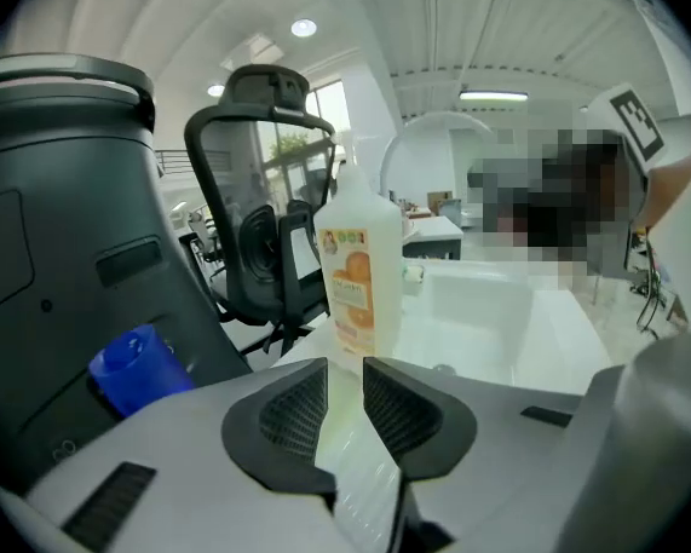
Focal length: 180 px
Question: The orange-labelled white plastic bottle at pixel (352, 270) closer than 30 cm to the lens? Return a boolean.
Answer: true

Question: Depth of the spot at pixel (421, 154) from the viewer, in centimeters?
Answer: around 384.6 cm

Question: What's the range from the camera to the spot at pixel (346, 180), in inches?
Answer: around 7.5 in

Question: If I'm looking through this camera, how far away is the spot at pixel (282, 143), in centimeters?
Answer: around 46.0 cm

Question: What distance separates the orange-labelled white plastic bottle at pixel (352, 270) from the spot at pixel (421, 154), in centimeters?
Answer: around 510.4 cm

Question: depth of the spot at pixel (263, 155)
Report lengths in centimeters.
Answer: around 43.8 cm

